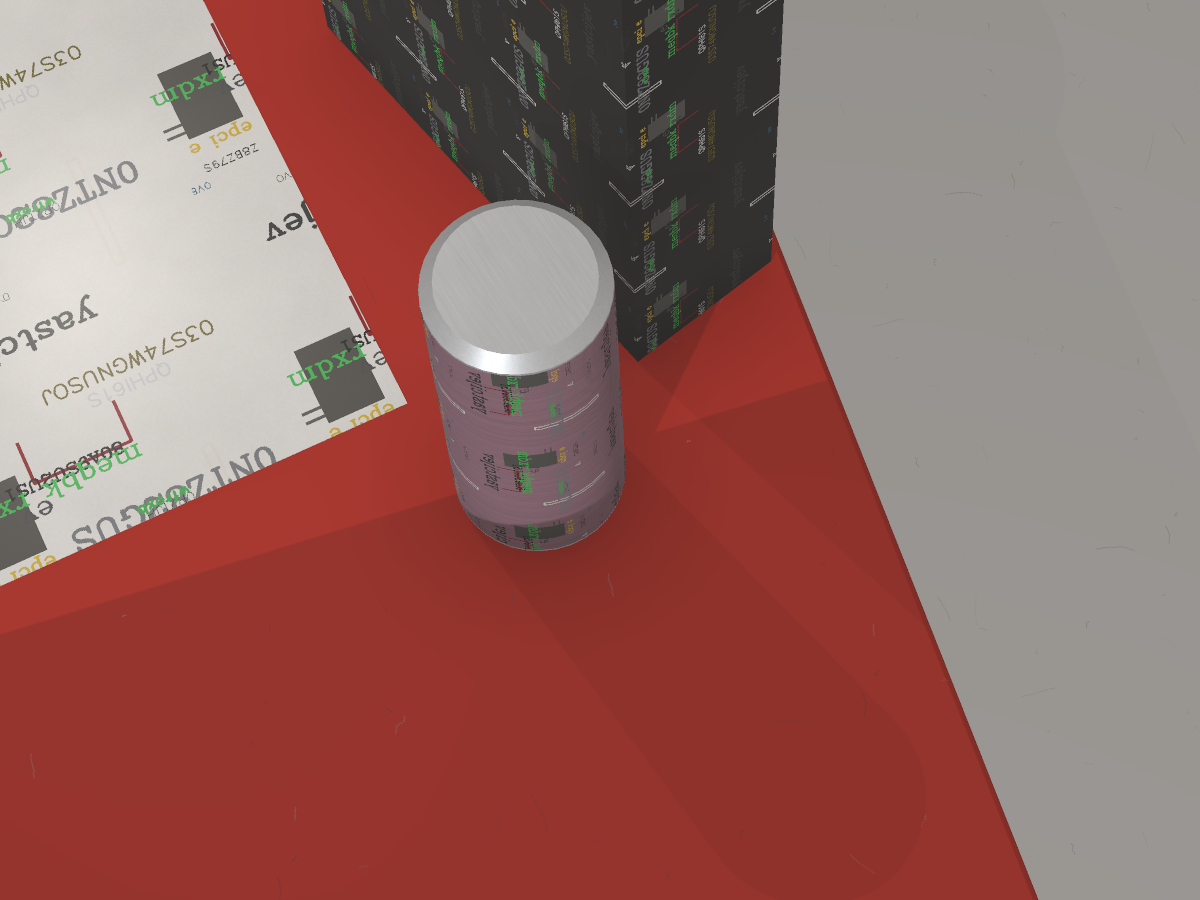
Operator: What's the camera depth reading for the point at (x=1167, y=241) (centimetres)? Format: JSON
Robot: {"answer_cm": 189}
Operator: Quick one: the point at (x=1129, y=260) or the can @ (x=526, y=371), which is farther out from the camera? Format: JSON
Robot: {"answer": "point at (x=1129, y=260)"}
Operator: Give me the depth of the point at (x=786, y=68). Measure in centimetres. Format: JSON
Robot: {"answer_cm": 195}
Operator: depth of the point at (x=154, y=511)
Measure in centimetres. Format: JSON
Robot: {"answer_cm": 90}
